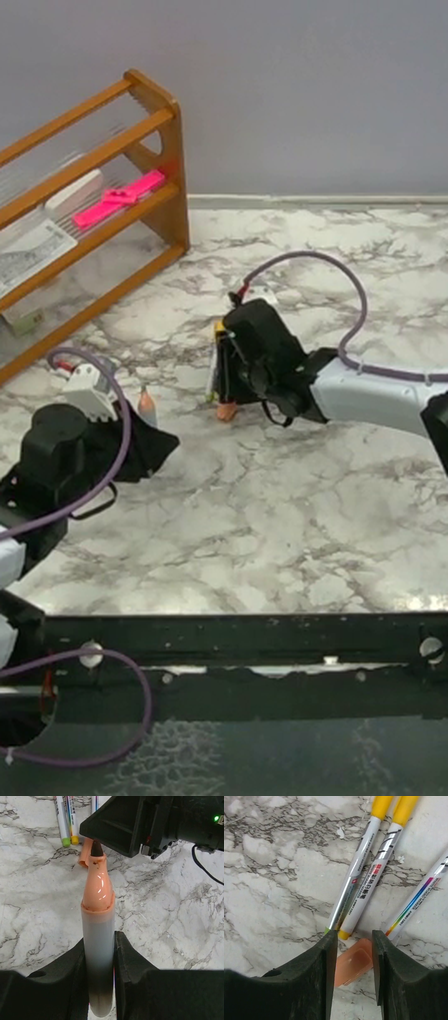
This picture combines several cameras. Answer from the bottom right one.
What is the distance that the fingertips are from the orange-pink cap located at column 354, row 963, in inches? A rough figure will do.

Estimated at 1 inch.

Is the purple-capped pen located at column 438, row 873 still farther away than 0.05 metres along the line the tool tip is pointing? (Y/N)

N

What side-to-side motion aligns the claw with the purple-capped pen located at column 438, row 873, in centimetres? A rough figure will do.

Best guess: 6 centimetres right.

